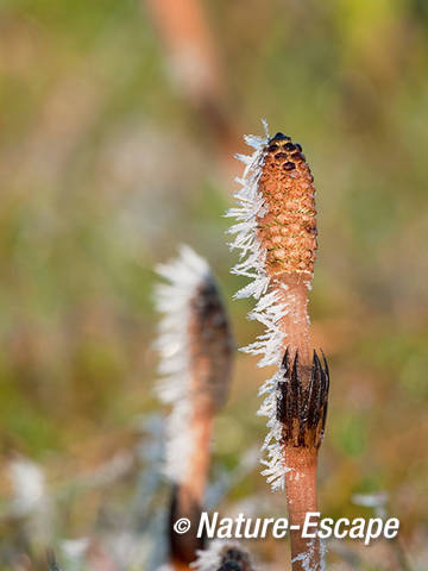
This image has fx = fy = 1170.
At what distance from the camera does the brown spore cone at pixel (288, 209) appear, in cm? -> Its depth is about 19.0 cm.
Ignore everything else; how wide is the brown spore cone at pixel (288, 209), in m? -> About 0.009 m across.
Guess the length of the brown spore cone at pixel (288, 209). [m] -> I'd guess 0.023 m.
